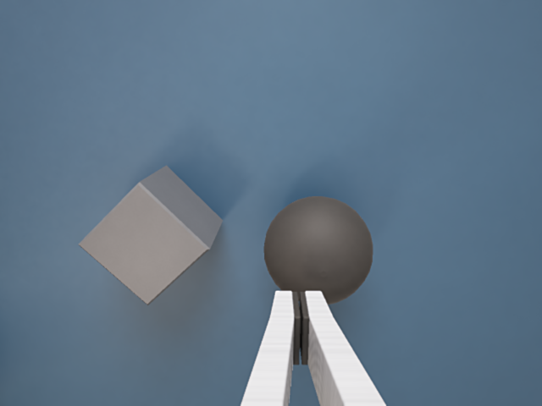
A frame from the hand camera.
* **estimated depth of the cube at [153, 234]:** 18.1 centimetres
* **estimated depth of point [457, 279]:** 23.4 centimetres
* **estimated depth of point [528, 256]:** 22.9 centimetres
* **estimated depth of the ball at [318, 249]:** 17.2 centimetres
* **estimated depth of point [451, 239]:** 22.7 centimetres
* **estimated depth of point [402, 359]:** 25.0 centimetres
